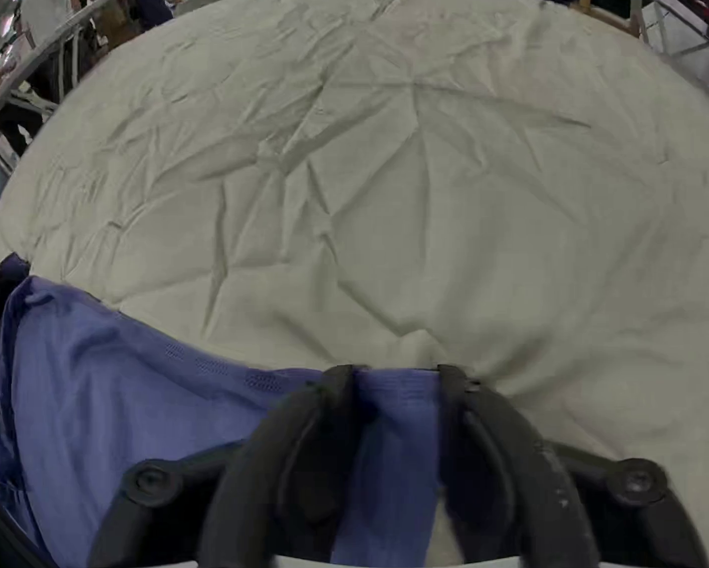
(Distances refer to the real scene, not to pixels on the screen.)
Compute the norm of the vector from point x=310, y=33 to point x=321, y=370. 32.0 centimetres
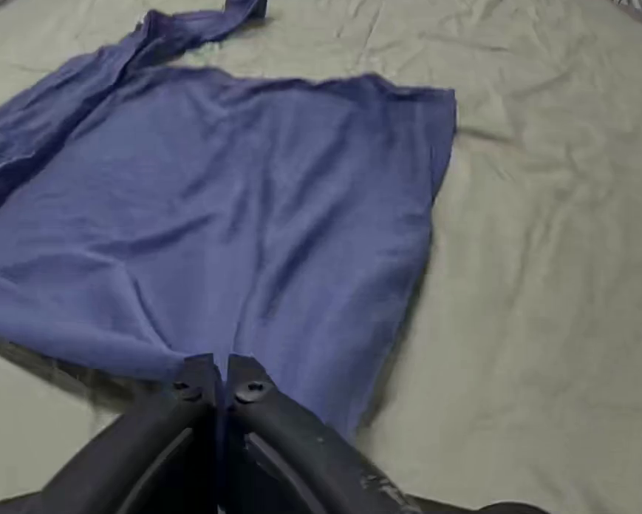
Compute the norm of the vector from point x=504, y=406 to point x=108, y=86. 48.3 centimetres
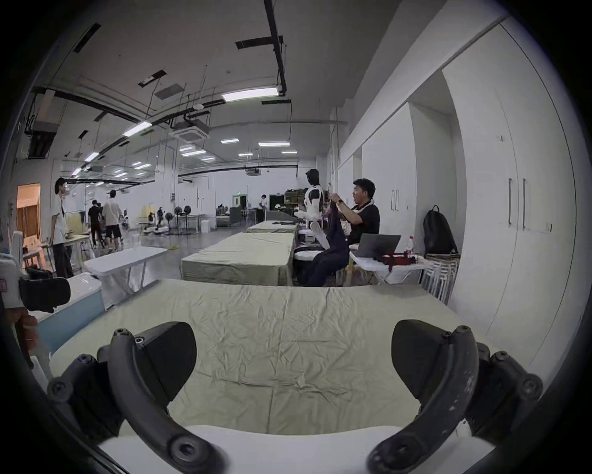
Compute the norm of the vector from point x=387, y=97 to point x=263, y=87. 228.1 centimetres
